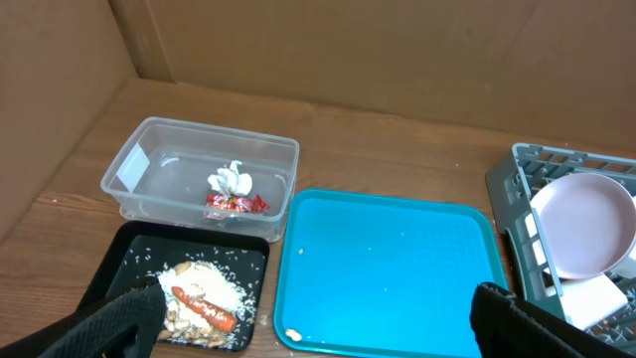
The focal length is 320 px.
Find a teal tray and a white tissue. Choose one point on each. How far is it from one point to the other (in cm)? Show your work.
Teal tray: at (390, 258), depth ≈ 61.1 cm
White tissue: at (231, 183), depth ≈ 61.5 cm
Gap across the image ≈ 33.3 cm
Depth gap = 61.5 - 61.1 = 0.4 cm
Total distance = √(gap across the image² + depth gap²) = √(33.3² + 0.4²) = 33.3 cm
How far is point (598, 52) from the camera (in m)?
0.658
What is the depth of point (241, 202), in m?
0.623
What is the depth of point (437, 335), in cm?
53.6
